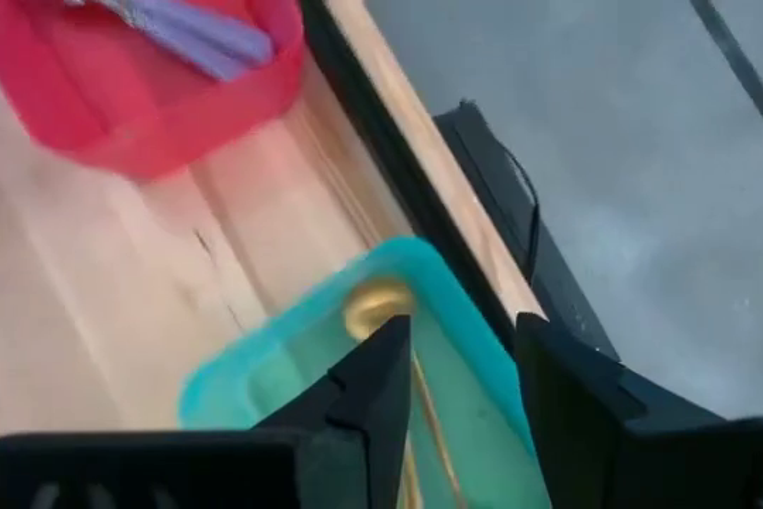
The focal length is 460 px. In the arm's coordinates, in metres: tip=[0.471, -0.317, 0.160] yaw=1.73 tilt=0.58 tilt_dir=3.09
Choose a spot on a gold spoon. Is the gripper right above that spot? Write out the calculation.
Gold spoon: pixel (377, 306)
Spot straight below the gripper: (404, 344)
Error right in the image ~ -0.017 m
Error up in the image ~ 0.019 m
Image right, in the arm's axes = (cos(yaw), sin(yaw)) = (cos(1.73), sin(1.73)) = (-0.159, 0.987)
Image up, in the arm's axes = (-sin(yaw), cos(yaw)) = (-0.987, -0.159)
Move = error right * image right + error up * image up = -0.017 * (-0.159, 0.987) + 0.019 * (-0.987, -0.159) = (-0.016, -0.020) m
Goal = tip + move = (0.471, -0.317) + (-0.016, -0.020) = (0.455, -0.337) m
Distance to move = sqrt((-0.016)**2 + (-0.020)**2) = 0.026 m
Lined up (within 0.02 m)? 0.026 >= 0.02, so no
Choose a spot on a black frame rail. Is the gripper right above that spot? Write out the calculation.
Black frame rail: pixel (387, 156)
Spot straight below the gripper: (404, 344)
Error right in the image ~ -0.013 m
Error up in the image ~ 0.109 m
Image right, in the arm's axes = (cos(yaw), sin(yaw)) = (cos(1.73), sin(1.73)) = (-0.159, 0.987)
Image up, in the arm's axes = (-sin(yaw), cos(yaw)) = (-0.987, -0.159)
Move = error right * image right + error up * image up = -0.013 * (-0.159, 0.987) + 0.109 * (-0.987, -0.159) = (-0.106, -0.030) m
Goal = tip + move = (0.471, -0.317) + (-0.106, -0.030) = (0.365, -0.347) m
Distance to move = sqrt((-0.106)**2 + (-0.030)**2) = 0.110 m
Lined up (within 0.02 m)? 0.110 >= 0.02, so no
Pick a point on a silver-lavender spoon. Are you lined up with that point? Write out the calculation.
Silver-lavender spoon: pixel (174, 28)
Spot straight below the gripper: (404, 344)
Error right in the image ~ -0.136 m
Error up in the image ~ 0.175 m
Image right, in the arm's axes = (cos(yaw), sin(yaw)) = (cos(1.73), sin(1.73)) = (-0.159, 0.987)
Image up, in the arm's axes = (-sin(yaw), cos(yaw)) = (-0.987, -0.159)
Move = error right * image right + error up * image up = -0.136 * (-0.159, 0.987) + 0.175 * (-0.987, -0.159) = (-0.151, -0.162) m
Goal = tip + move = (0.471, -0.317) + (-0.151, -0.162) = (0.320, -0.479) m
Distance to move = sqrt((-0.151)**2 + (-0.162)**2) = 0.221 m
Lined up (within 0.02 m)? 0.221 >= 0.02, so no
